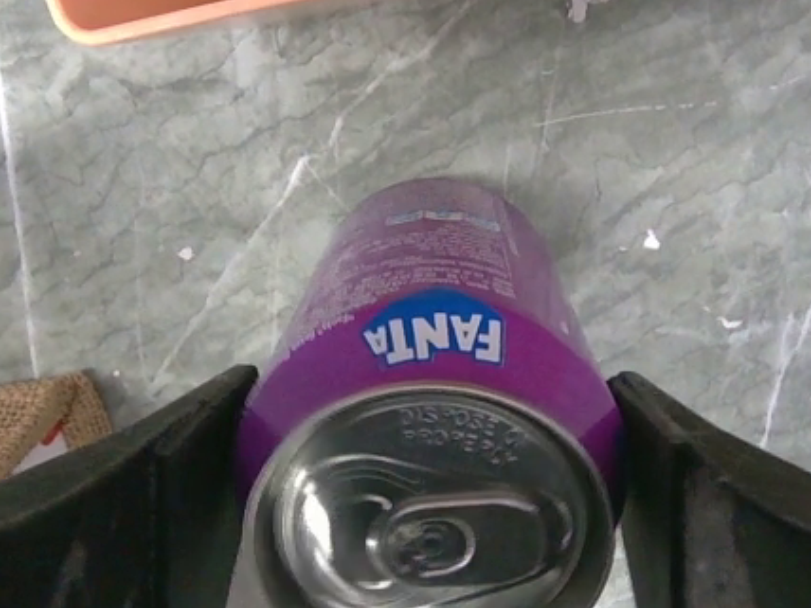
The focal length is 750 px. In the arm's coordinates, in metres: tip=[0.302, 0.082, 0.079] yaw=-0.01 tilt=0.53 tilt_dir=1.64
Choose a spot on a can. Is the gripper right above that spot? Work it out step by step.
Can: at (431, 457)
Going straight down, the gripper lands at: (447, 376)
Offset right in the image ≈ 0.000 m
Offset up in the image ≈ 0.010 m (measured parallel to the ground, though from here the point appears below the landing spot)
Image right, in the arm's axes = (cos(yaw), sin(yaw)) = (cos(-0.01), sin(-0.01)) = (1.000, -0.010)
Image up, in the arm's axes = (-sin(yaw), cos(yaw)) = (0.010, 1.000)
Move = offset right × image right + offset up × image up = 0.000 × (1.000, -0.010) + 0.010 × (0.010, 1.000) = (0.000, 0.010) m
New position = tip + move = (0.302, 0.082) + (0.000, 0.010) = (0.302, 0.092) m
Length of the move = √(0.000² + 0.010²) = 0.010 m
Lined up (within 0.02 m)? 0.010 < 0.02, so yes
